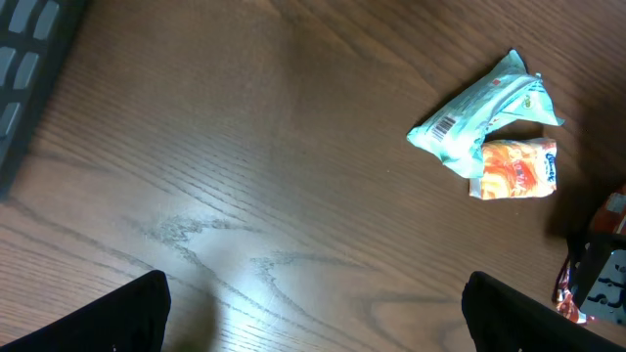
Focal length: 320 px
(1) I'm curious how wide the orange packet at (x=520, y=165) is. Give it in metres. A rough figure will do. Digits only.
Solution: 0.07
